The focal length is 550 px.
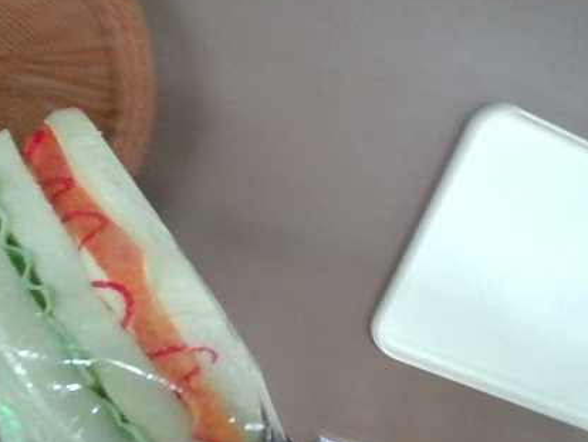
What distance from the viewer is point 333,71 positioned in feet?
1.587

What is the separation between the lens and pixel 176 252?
14.3cm

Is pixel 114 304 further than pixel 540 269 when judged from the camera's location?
No

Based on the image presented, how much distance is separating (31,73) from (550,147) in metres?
0.457

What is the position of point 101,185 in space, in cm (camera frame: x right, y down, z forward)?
(-5.1, -0.9, 15.0)

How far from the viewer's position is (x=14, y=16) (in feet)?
1.528

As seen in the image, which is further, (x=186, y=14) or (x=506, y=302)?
(x=506, y=302)

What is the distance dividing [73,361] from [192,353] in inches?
1.06

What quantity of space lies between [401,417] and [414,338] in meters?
0.095

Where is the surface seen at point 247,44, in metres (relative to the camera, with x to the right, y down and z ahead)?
(-0.039, -0.150, 0.480)

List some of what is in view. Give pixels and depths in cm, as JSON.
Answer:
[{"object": "sandwich", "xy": [87, 303], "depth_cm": 13.6}]

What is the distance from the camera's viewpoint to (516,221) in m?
0.513

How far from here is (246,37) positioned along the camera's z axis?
1.569ft

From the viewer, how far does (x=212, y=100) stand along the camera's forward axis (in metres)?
0.493

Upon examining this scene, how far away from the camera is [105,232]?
0.143 meters

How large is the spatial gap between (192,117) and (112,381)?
0.394m

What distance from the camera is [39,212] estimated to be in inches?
5.71

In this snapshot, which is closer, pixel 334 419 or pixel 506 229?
pixel 506 229
